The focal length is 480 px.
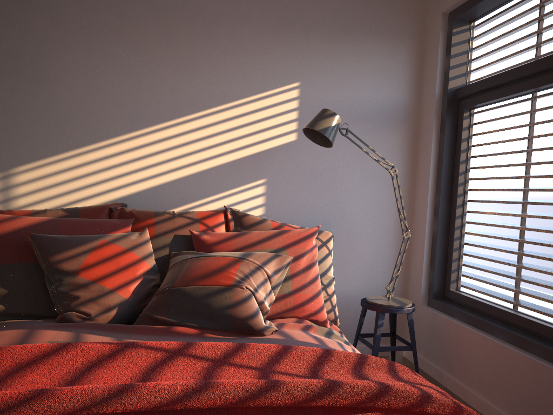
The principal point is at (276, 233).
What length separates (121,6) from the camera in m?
2.89

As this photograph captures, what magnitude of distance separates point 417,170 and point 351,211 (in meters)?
0.56

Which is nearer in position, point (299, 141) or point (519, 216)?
point (519, 216)

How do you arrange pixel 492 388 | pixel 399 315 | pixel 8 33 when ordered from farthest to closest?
pixel 399 315
pixel 8 33
pixel 492 388

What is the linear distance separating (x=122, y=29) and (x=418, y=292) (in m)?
2.55

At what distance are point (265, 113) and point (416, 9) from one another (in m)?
1.28

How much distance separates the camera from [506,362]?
7.92ft

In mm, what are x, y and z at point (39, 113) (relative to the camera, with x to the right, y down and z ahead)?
(-1416, -716, 2852)

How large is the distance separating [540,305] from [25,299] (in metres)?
2.51

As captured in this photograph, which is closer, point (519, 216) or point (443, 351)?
point (519, 216)

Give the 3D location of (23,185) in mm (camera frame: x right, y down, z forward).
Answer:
(-1518, -292, 2870)

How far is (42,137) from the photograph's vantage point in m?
2.87

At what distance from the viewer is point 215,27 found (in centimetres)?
301

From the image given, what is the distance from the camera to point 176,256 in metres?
2.55

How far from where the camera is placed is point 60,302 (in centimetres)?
212

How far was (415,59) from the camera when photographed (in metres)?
3.30

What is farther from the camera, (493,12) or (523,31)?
(493,12)

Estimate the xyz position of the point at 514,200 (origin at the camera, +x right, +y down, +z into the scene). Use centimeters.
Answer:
(132, -18, 264)

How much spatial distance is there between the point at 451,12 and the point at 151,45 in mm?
1923

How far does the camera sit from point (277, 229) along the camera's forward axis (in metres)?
2.88

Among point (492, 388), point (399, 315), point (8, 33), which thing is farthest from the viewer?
point (399, 315)

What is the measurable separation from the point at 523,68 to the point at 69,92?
2.57 metres

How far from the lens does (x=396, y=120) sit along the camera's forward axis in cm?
331
